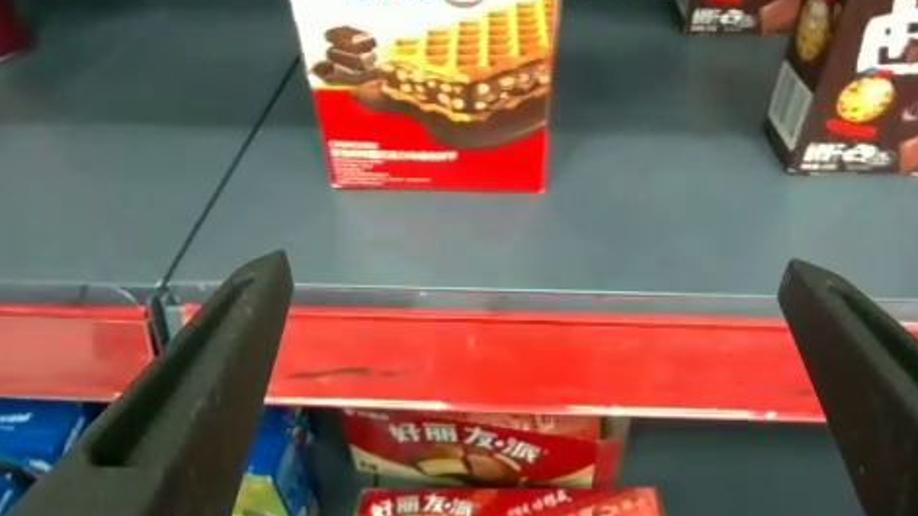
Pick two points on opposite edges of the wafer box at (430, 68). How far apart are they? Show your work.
Real size ≈ 9.9 cm
Endpoints: (307, 68), (551, 68)
Size in pixels = 551 - 307 = 244 px
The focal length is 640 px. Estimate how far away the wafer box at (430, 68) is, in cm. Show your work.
Depth = focal length × real size / size in pixels = 640 × 9.9 / 244 = 26.0 cm
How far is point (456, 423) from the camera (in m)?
0.576
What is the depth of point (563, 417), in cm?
55.9
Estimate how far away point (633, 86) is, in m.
0.375
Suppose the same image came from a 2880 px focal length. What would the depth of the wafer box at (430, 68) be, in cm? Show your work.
Depth = focal length × real size / size in pixels = 2880 × 9.9 / 244 = 116.9 cm
